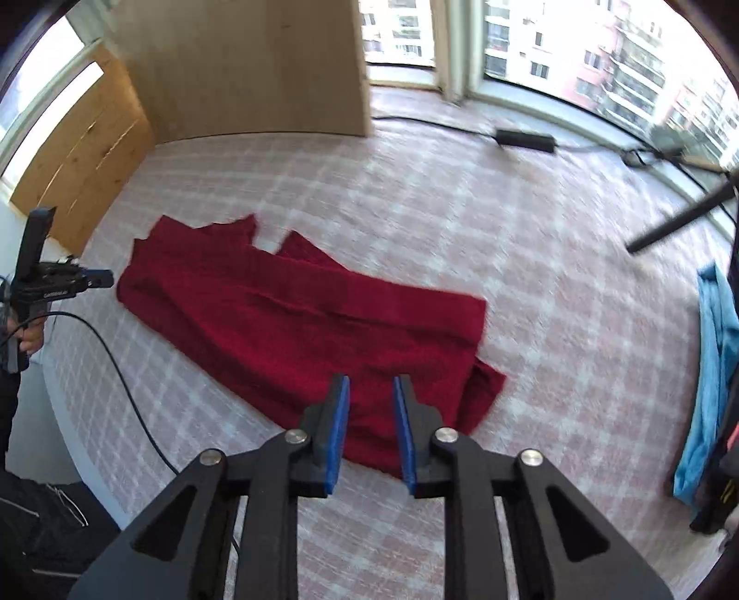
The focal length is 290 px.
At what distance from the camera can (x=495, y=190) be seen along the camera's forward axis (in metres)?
0.222

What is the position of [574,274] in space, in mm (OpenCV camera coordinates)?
(163, -28, 186)

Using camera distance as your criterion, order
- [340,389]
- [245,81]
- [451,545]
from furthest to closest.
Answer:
[245,81] → [340,389] → [451,545]

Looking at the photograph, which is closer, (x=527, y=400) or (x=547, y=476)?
(x=547, y=476)

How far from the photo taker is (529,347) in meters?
0.176

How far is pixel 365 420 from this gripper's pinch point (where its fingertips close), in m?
0.056

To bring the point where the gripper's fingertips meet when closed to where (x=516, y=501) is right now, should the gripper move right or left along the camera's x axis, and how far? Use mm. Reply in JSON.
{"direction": "right", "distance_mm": 40}

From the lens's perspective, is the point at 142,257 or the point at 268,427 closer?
the point at 268,427

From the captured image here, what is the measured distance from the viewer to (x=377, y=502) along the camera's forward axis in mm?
159

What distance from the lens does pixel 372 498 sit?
0.527 feet

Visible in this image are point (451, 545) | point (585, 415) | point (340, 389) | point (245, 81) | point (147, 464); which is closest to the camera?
point (451, 545)

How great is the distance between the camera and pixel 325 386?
186 millimetres

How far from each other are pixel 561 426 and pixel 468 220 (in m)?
0.173

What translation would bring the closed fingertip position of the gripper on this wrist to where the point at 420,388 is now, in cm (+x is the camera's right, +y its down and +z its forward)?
(3.1, 1.4, 4.7)

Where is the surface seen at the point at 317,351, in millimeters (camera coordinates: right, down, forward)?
(-37, 29, 198)

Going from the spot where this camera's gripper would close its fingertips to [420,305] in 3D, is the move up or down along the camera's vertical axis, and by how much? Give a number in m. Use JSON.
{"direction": "up", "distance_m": 0.040}

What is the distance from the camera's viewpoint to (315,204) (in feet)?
0.811

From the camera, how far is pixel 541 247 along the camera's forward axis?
0.198 metres

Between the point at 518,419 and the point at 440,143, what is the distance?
0.855 ft

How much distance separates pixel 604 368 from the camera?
0.521 ft

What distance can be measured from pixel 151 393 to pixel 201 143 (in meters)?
0.378

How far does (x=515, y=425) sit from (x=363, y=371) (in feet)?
0.360

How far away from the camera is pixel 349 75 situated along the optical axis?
0.661 ft

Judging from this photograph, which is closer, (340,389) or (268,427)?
(340,389)

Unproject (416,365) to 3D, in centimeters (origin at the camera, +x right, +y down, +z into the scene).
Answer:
(3.0, 3.5, 18.1)

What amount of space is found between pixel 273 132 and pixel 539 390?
39.7 centimetres

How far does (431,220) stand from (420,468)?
19.5 centimetres
